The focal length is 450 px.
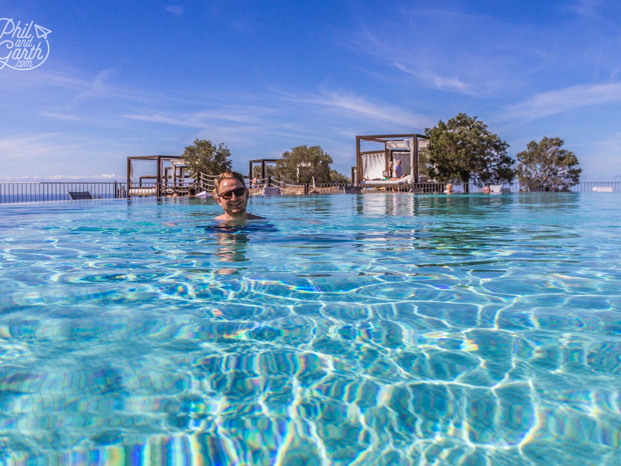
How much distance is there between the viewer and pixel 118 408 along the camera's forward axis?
1.62 meters

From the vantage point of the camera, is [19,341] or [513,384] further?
[19,341]

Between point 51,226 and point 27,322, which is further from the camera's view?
point 51,226

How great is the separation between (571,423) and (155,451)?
135cm

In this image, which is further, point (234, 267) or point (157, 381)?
point (234, 267)

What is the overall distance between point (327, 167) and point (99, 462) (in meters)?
42.5

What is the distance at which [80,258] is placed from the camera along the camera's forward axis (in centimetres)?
482

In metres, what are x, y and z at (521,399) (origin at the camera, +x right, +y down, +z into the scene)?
(0.77, 0.61, 1.60)

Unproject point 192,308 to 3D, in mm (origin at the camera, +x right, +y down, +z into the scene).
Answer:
(-731, 469, 2781)

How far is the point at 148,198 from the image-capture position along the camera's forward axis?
2642 cm

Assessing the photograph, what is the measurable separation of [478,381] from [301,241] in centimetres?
443

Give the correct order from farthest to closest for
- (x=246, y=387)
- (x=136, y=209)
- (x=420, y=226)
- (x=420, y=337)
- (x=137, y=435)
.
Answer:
1. (x=136, y=209)
2. (x=420, y=226)
3. (x=420, y=337)
4. (x=246, y=387)
5. (x=137, y=435)

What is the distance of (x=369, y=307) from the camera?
274cm

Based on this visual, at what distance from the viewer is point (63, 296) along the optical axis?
3.09m

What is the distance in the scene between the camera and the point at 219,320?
255cm

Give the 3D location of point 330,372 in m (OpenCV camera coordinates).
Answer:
(0.08, 0.58, 1.86)

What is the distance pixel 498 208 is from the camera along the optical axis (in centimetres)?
1315

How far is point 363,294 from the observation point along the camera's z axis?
305cm

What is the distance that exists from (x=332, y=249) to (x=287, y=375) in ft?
11.4

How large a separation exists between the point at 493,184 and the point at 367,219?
1048 inches

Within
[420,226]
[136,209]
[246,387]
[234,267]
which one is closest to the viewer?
[246,387]

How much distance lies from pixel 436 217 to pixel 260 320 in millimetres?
7960

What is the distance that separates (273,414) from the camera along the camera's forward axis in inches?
61.2
